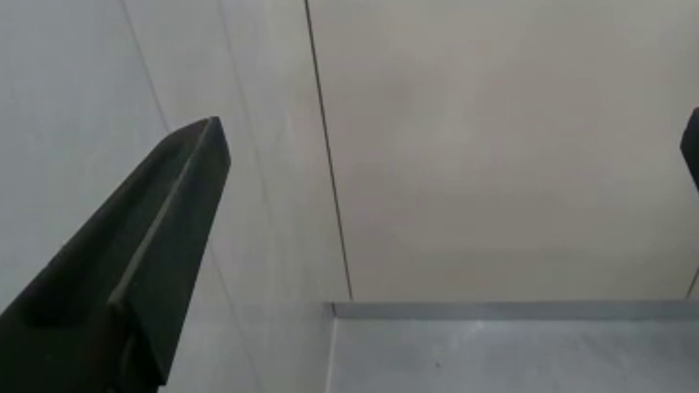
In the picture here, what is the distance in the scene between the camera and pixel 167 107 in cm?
29.0

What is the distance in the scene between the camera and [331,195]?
613 mm

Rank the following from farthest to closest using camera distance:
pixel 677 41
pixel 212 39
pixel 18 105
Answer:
pixel 677 41, pixel 212 39, pixel 18 105

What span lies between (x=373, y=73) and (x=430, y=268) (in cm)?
26.1

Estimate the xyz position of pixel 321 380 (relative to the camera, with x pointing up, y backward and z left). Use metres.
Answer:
(-0.212, -0.740, 0.029)

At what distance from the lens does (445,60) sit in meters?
0.496

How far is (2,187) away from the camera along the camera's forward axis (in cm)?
18.9

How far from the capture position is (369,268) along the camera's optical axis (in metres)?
0.690

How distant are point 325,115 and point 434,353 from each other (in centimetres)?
39.3

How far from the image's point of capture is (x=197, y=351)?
350 millimetres

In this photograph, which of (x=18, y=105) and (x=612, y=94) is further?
(x=612, y=94)

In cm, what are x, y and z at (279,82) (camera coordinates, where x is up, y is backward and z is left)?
(9.5, -51.7, 5.6)

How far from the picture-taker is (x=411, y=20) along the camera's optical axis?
473 mm

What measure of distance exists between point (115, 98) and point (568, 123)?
40.6cm

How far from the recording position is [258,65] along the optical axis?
17.79 inches

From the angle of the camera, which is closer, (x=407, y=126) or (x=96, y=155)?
(x=96, y=155)

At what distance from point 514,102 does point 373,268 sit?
258 millimetres

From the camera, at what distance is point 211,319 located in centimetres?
37.0

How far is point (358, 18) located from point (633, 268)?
16.81 inches

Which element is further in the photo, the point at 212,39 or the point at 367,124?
the point at 367,124

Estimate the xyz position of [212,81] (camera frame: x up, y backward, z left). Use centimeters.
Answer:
(6.4, -34.9, 7.4)

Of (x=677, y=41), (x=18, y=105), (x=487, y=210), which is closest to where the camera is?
(x=18, y=105)

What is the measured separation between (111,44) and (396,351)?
2.094 feet
